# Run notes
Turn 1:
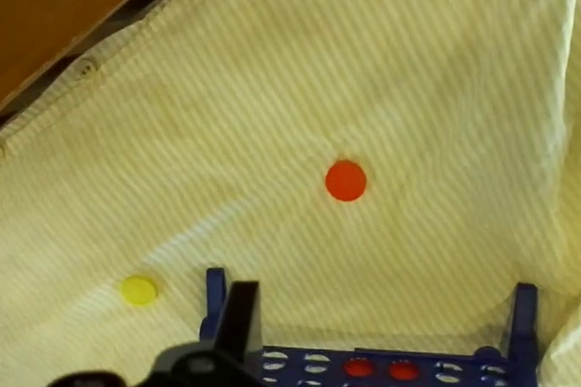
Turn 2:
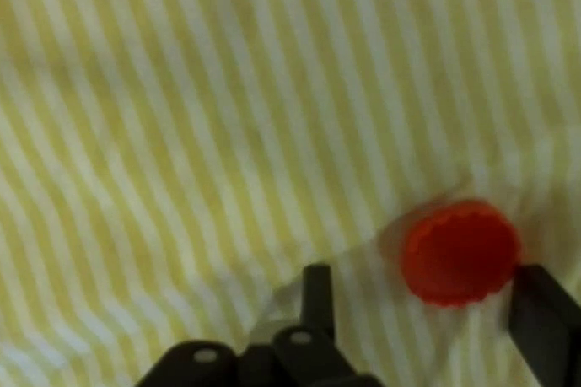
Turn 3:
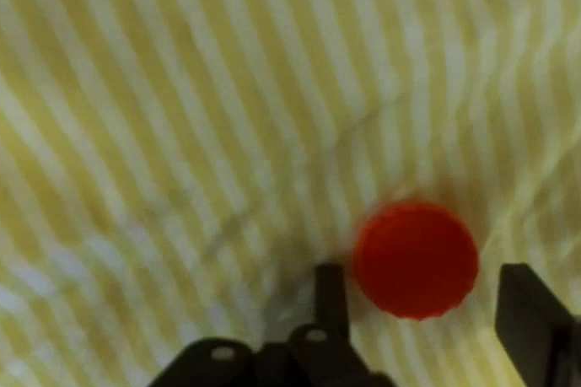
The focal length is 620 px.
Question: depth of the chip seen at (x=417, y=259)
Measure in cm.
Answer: 15.7 centimetres

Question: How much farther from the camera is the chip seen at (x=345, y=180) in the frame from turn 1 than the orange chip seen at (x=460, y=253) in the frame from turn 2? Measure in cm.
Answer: 32.7 centimetres

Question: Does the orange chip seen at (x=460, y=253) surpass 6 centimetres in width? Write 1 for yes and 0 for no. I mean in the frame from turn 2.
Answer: 0

